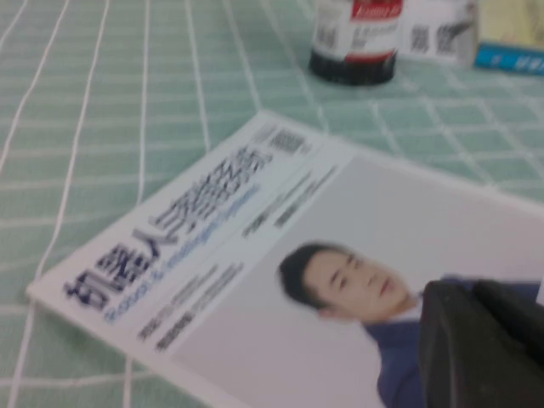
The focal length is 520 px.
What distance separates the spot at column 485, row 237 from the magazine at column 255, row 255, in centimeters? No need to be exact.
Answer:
~13 centimeters
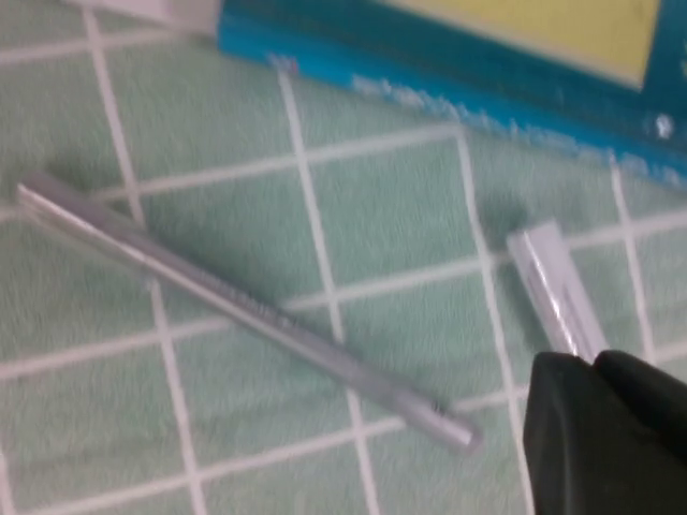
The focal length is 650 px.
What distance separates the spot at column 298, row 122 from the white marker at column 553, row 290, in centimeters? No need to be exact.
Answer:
~10 centimeters
